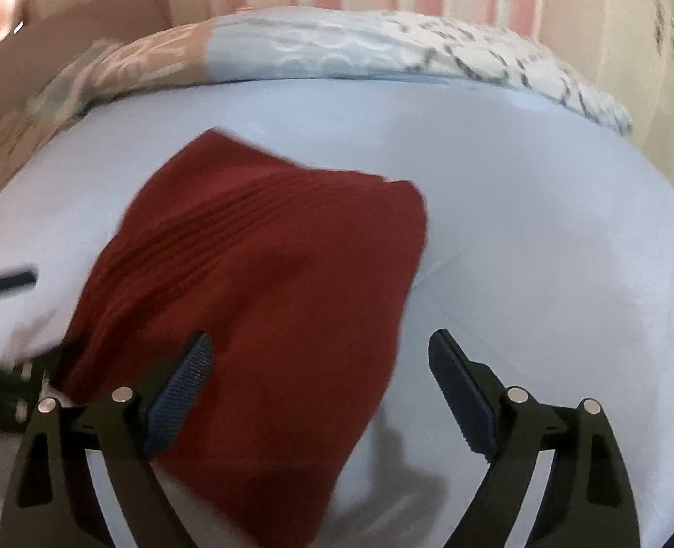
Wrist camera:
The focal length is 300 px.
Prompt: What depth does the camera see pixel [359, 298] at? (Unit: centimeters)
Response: Its depth is about 15.0 cm.

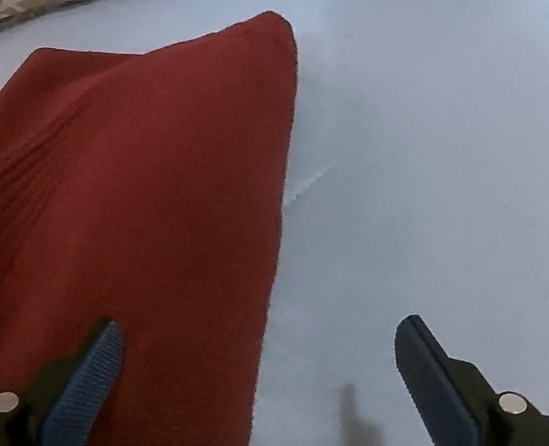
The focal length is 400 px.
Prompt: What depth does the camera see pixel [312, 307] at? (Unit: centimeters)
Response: Its depth is about 18.7 cm.

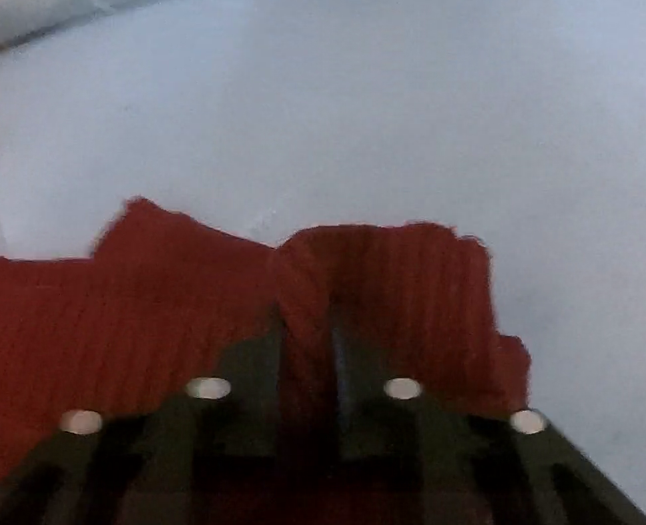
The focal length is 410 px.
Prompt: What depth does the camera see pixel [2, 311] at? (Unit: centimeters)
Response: Its depth is about 14.1 cm.

